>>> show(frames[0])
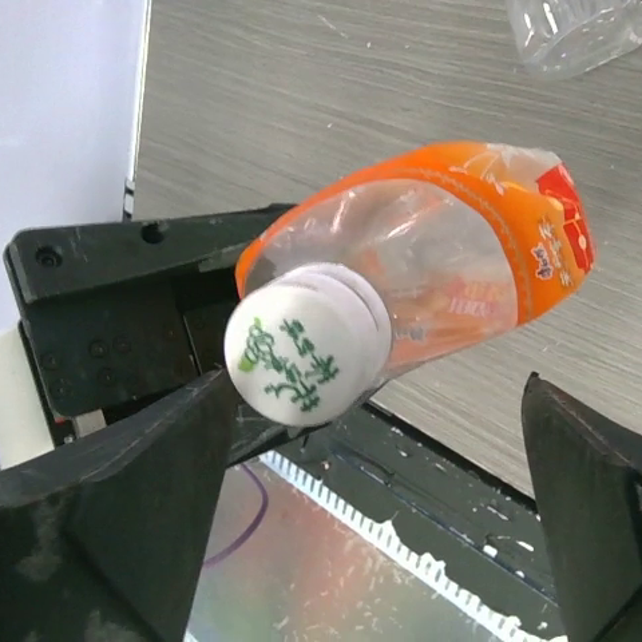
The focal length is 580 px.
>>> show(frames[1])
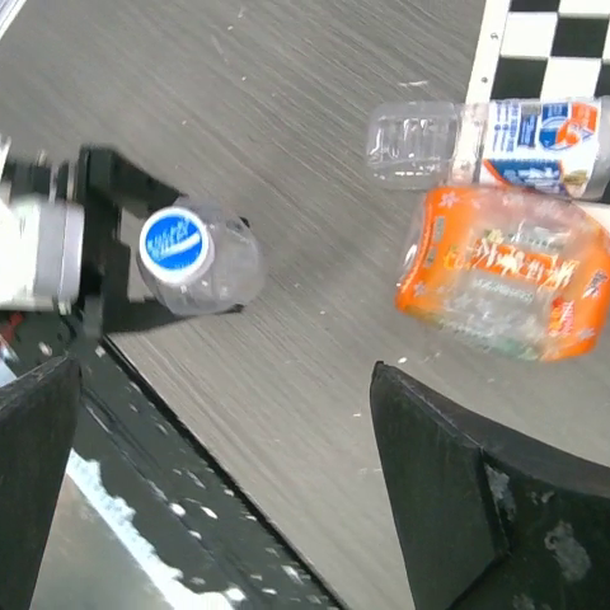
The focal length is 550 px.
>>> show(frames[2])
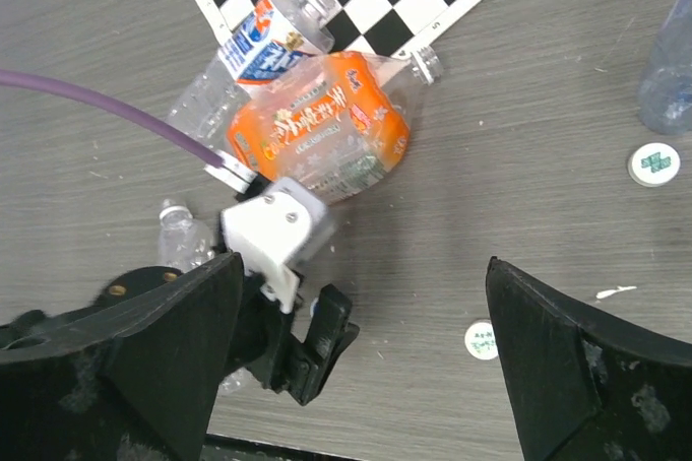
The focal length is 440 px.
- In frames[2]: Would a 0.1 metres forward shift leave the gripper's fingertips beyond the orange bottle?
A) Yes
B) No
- B
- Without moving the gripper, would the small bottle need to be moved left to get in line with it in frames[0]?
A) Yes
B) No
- A
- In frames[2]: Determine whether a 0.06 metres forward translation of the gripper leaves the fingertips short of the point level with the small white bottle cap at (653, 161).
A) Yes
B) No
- A
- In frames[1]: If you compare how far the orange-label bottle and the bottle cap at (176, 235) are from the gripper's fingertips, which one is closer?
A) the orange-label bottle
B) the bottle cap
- B
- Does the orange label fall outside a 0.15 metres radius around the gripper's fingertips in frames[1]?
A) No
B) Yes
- B
